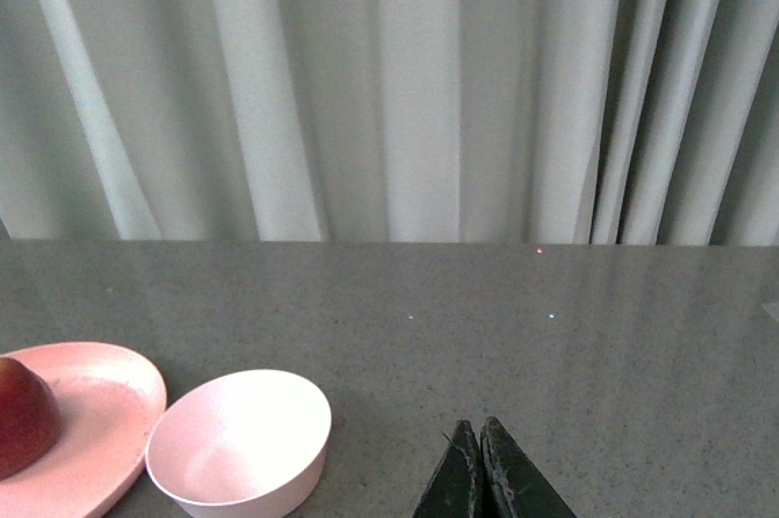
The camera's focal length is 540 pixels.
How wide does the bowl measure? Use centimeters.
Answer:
11.8 centimetres
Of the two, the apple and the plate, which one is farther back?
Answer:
the plate
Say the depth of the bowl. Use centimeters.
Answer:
39.7 centimetres
